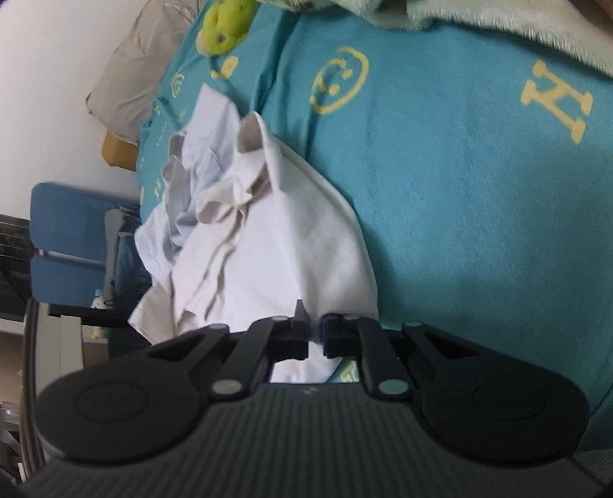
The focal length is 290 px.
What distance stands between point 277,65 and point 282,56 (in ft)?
0.044

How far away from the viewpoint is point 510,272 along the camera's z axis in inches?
4.43

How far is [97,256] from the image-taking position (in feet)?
3.909

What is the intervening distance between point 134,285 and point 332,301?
3.811ft

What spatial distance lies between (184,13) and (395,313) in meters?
1.076

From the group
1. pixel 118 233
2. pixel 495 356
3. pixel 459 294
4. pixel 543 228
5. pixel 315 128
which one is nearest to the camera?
pixel 495 356

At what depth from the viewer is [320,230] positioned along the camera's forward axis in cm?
14.7

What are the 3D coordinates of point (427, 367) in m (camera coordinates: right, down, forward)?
(0.030, 0.034, 0.066)

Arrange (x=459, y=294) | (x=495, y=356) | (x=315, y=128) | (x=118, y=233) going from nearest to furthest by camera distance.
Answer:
(x=495, y=356) < (x=459, y=294) < (x=315, y=128) < (x=118, y=233)

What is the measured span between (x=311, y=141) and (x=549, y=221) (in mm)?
181

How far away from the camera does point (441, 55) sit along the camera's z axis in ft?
0.502

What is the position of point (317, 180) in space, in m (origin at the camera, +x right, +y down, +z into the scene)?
(0.003, -0.041, 0.190)

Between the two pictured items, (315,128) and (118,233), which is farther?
(118,233)

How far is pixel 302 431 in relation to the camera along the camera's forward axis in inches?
1.78

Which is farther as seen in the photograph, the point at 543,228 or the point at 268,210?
the point at 268,210

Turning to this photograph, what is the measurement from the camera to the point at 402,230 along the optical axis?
0.514ft

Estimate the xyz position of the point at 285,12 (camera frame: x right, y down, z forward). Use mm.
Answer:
(-37, -306, 292)

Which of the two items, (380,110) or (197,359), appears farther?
(380,110)

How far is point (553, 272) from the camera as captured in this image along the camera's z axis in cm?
9.7

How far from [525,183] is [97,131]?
4.642 feet

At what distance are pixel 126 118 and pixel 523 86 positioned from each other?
1155 mm

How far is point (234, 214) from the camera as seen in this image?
215mm

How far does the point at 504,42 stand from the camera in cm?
11.8
